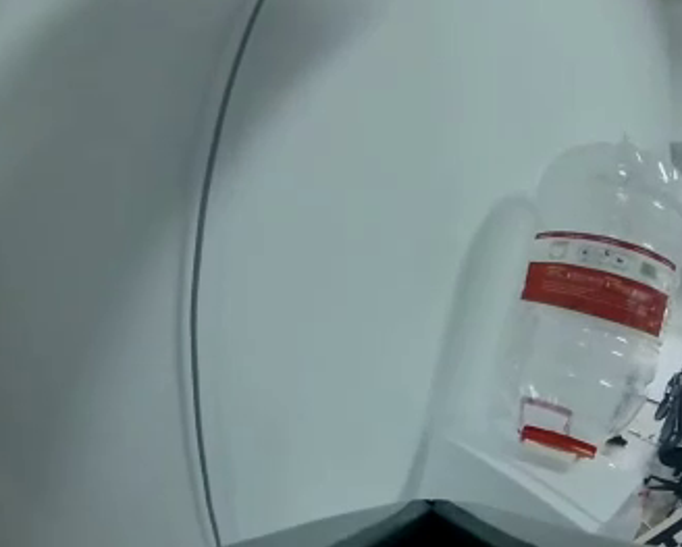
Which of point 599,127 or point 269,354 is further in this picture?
point 599,127

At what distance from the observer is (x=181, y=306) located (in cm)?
30.1

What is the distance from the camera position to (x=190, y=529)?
0.951 ft

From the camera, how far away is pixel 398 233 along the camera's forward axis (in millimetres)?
402

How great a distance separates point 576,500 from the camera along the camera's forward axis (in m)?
0.228

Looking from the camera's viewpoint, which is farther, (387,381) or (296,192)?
(387,381)

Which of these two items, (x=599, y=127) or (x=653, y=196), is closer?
(x=653, y=196)

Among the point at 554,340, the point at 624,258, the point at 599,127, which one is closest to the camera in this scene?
the point at 624,258

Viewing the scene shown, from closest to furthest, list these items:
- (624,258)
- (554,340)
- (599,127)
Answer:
(624,258) < (554,340) < (599,127)

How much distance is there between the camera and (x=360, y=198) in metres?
0.378

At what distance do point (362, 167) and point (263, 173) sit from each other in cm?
11.4

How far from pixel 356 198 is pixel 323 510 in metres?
0.416

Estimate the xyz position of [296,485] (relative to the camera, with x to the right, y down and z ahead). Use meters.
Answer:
(-0.071, 0.265, 0.352)

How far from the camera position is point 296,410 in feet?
1.161

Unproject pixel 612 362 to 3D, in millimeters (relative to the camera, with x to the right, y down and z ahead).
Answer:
(332, 97, 283)

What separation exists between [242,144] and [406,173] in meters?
0.196

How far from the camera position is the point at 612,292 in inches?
11.06

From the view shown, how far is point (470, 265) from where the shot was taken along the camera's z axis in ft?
1.522

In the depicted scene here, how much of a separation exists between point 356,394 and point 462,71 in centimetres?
49.0

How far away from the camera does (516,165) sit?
49.2 centimetres

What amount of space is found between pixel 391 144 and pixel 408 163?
0.032 metres

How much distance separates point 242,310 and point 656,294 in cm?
47.6

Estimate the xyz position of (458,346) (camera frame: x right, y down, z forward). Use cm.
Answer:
(18.5, 11.3, 46.5)
